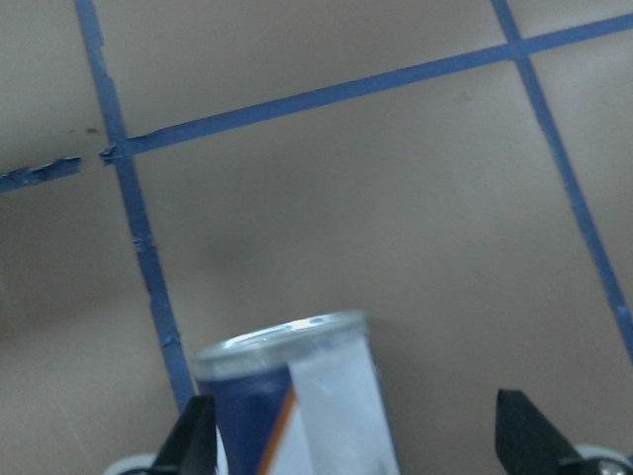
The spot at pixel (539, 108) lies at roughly 27.4 centimetres from the camera.
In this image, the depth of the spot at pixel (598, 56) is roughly 28.4 centimetres.
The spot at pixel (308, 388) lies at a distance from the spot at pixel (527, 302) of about 14.6 centimetres.
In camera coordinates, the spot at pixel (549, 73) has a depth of 27.9 centimetres.
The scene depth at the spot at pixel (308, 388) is 17.1 centimetres.
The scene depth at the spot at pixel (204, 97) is 25.5 centimetres.
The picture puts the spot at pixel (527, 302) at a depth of 25.4 centimetres.
